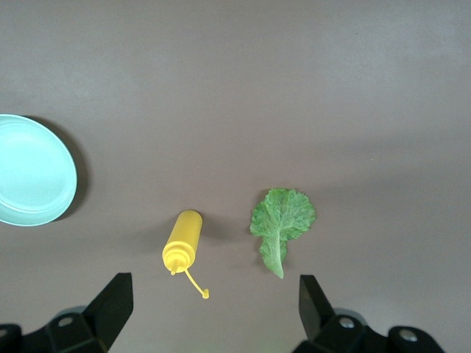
the green lettuce leaf sideways distance from gripper: right: 10.3 cm
axial distance tip to the green lettuce leaf: 36.0 cm
